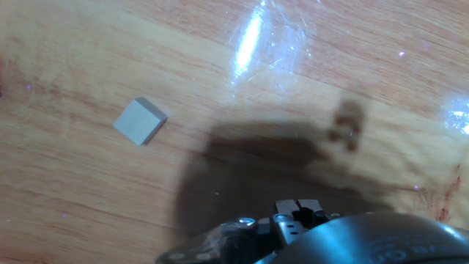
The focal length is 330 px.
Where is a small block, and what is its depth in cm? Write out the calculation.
Location: (142, 119)
Edge pixels: (127, 137), (153, 105)
Span in the image = sqrt((153 - 127)**2 + (137 - 105)**2) = 41 px
Physical span ~ 3.7 cm
Distance = focal length * physical span / span in the image = 330 * 3.7 / 41 = 29.8 cm
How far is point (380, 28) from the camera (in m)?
0.298
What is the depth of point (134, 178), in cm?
32.1
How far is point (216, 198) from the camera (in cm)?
32.3
